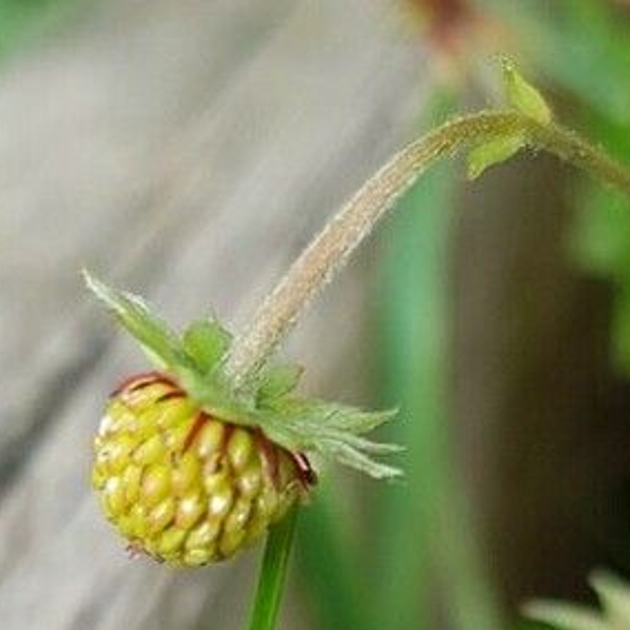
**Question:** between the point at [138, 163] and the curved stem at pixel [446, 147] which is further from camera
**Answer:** point at [138, 163]

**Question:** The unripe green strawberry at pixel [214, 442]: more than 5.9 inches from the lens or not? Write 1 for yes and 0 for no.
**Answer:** 0

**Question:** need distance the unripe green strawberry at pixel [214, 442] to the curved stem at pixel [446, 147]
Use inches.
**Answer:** 0.6

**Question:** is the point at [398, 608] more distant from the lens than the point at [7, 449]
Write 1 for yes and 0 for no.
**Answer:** 1

